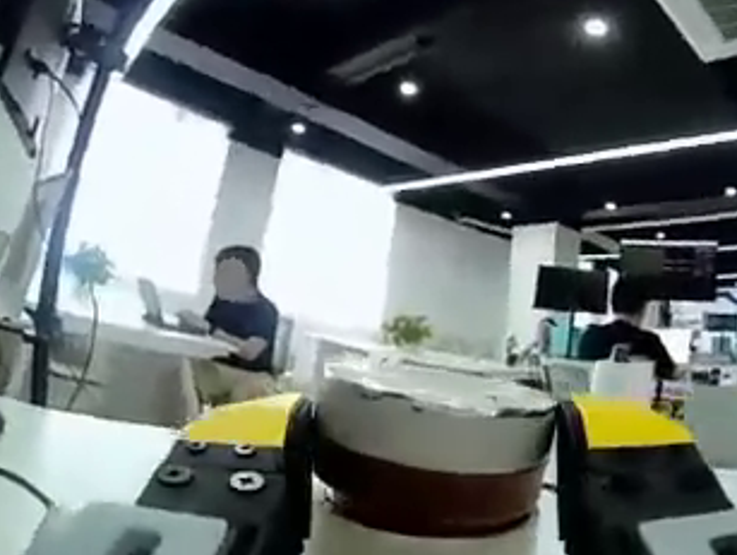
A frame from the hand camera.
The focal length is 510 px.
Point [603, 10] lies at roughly 240.5 centimetres from the camera.
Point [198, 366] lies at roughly 223.0 centimetres from the camera.
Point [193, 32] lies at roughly 351.7 centimetres from the camera.
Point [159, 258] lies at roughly 420.8 centimetres from the camera.
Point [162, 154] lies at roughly 426.0 centimetres from the camera.
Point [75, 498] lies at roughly 38.9 centimetres from the camera.
